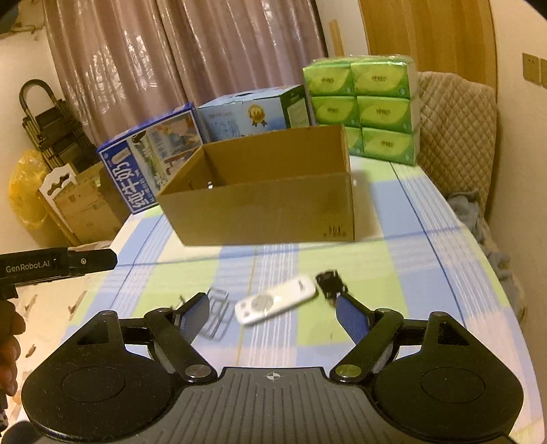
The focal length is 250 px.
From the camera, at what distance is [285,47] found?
1127 millimetres

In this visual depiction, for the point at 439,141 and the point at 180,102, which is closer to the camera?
the point at 439,141

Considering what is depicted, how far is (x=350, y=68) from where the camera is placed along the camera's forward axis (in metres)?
0.451

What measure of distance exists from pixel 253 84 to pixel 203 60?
1.095ft

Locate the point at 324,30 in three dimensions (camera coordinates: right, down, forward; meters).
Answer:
(0.264, -1.061, 0.985)

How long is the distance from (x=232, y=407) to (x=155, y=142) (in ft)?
2.103

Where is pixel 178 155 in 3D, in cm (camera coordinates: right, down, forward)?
(-23.9, -20.4, 59.4)

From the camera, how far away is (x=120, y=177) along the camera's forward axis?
0.580 m

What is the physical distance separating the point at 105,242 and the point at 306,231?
3.899 ft

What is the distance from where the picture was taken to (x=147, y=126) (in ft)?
1.716

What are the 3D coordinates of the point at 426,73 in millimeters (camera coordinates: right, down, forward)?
(434, -461, 518)

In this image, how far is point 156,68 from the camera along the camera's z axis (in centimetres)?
121.8

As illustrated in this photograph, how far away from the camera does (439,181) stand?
0.692m

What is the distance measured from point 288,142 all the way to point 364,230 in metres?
0.245

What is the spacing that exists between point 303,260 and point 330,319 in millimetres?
116

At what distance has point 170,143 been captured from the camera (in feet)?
1.863

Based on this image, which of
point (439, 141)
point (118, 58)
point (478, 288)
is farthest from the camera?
point (118, 58)

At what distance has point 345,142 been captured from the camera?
15.54 inches

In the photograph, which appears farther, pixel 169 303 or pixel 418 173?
pixel 418 173

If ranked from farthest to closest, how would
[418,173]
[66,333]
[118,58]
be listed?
[118,58], [418,173], [66,333]

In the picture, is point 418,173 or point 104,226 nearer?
point 418,173

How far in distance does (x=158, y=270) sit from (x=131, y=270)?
0.083m

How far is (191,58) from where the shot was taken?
116.5 cm
